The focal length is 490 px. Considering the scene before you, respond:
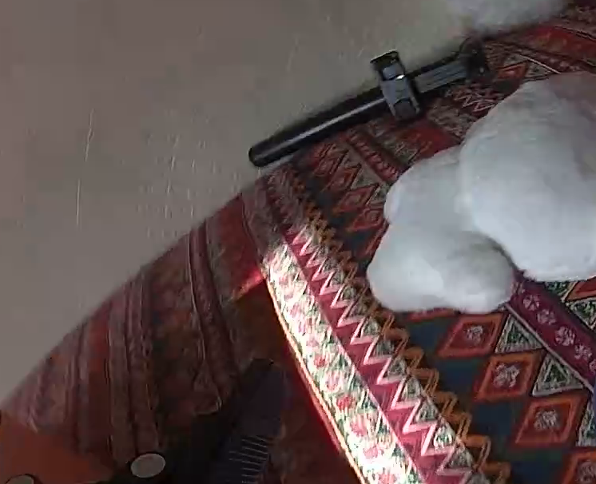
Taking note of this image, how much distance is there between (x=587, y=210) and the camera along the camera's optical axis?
0.19m

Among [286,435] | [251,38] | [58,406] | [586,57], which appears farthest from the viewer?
[251,38]

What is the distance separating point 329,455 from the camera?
0.945 feet

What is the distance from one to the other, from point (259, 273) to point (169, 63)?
12.14 inches

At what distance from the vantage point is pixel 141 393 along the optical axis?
429mm

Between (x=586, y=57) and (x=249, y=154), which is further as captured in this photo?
(x=249, y=154)

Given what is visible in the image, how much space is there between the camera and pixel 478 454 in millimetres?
236

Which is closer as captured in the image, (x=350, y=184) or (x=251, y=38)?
(x=350, y=184)

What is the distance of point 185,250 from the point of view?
0.55 meters

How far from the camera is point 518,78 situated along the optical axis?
0.45 m

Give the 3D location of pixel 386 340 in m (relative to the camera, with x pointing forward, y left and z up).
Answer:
(0.323, -0.058, -0.066)

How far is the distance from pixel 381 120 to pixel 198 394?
338mm

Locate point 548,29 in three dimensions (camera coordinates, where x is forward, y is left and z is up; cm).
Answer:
(49.1, -28.4, 25.7)

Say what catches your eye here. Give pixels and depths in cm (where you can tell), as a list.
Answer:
- white plush toy (538,190)
- cream wall (115,14): 52.9 cm

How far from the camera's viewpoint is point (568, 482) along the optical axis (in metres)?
0.20

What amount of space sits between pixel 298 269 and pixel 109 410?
0.24 meters

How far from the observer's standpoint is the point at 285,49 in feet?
1.98

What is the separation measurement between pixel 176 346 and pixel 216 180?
291 mm
